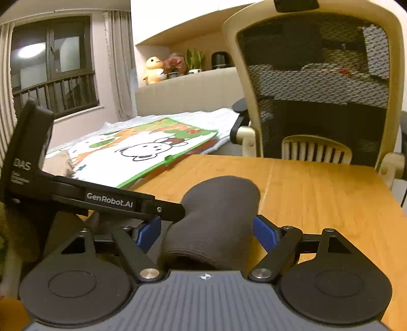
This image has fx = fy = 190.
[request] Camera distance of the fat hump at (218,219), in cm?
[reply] 15 centimeters
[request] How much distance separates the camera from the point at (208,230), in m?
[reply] 0.14 meters
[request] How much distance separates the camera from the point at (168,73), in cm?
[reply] 172 centimeters
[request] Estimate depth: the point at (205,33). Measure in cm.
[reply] 158 centimeters
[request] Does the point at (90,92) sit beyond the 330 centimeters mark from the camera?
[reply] no
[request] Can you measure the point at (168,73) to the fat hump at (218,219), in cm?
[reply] 193 centimeters
